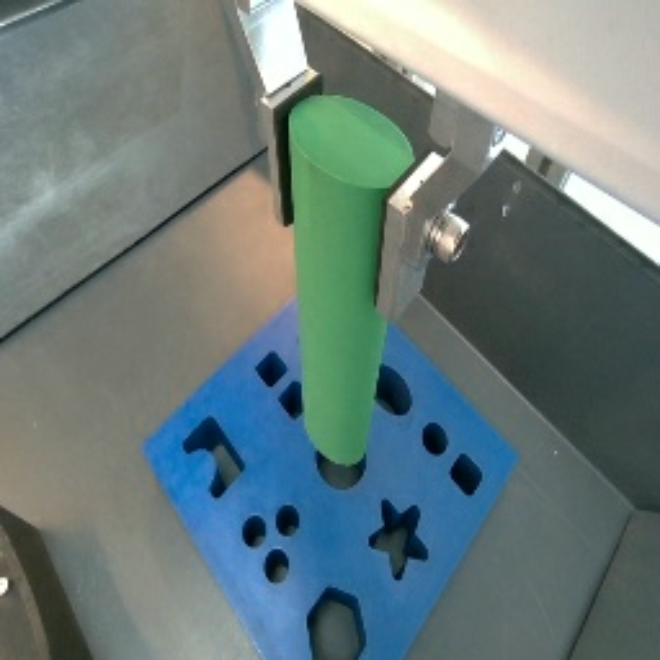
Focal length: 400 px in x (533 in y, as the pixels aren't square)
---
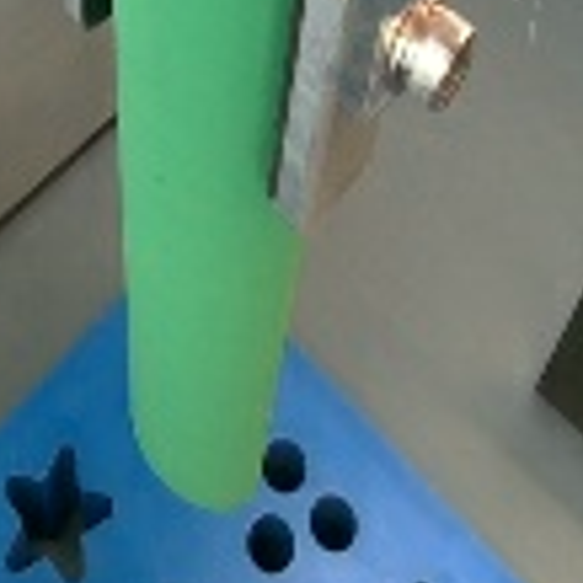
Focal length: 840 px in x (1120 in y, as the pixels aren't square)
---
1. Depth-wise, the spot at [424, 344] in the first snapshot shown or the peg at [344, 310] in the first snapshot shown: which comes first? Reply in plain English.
Should be the peg at [344, 310] in the first snapshot shown.
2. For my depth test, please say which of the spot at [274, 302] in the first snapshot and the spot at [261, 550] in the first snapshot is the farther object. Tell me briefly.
I think the spot at [274, 302] in the first snapshot.
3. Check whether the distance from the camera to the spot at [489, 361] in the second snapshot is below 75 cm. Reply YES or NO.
YES
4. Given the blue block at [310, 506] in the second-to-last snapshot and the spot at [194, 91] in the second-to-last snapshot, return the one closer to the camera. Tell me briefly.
It's the blue block at [310, 506] in the second-to-last snapshot.
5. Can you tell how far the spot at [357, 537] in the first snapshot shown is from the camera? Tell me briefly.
I'd say 31.2 cm.
